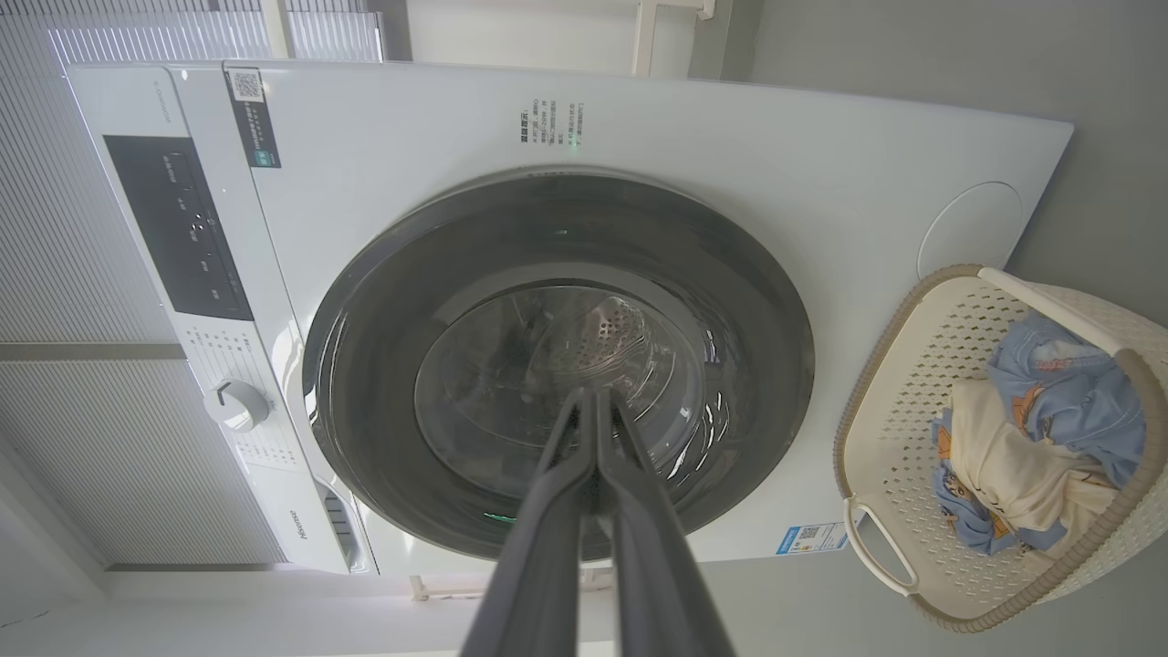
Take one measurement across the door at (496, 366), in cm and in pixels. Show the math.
True span ≈ 43.7 cm
Edges: (315, 391), (809, 325)
Span in the image = √((809 − 315)² + (391 − 325)²) = 498 px
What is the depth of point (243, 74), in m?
0.304
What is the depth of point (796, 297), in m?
0.380
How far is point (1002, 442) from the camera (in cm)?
39.5
